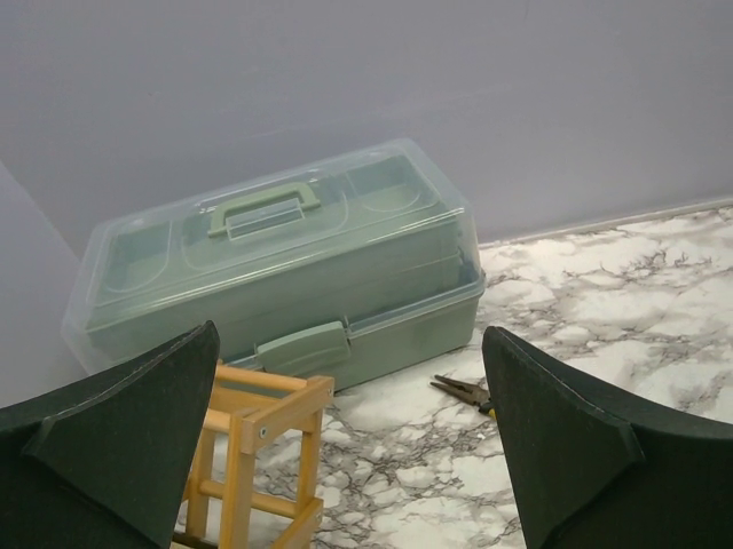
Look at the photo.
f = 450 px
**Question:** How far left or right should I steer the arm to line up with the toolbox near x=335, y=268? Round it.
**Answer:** left 3cm

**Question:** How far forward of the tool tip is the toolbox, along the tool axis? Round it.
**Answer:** 21cm

